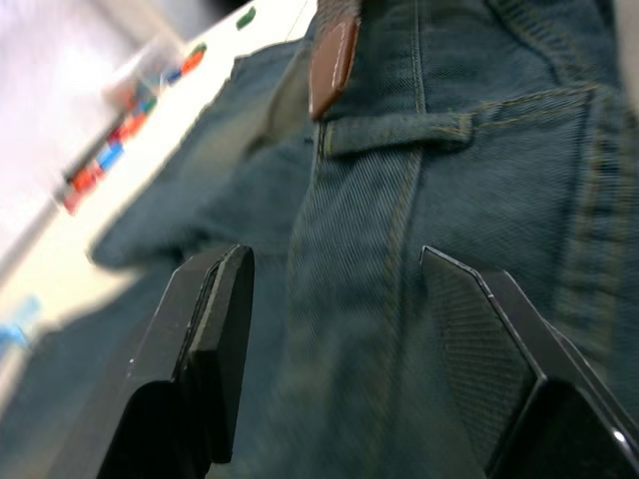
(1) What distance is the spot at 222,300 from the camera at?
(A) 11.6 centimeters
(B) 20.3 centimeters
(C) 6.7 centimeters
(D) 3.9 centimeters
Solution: (C)
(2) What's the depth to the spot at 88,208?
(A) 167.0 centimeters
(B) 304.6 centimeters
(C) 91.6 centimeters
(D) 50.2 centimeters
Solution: (D)
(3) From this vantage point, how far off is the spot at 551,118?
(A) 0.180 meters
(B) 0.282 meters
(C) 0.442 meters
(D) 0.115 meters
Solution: (D)
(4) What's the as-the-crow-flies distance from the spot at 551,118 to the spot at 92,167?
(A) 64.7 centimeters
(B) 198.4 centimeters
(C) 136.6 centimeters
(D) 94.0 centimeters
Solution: (A)
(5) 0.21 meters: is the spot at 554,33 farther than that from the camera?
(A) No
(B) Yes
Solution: (A)
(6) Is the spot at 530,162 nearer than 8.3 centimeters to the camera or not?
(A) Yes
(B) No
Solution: (B)
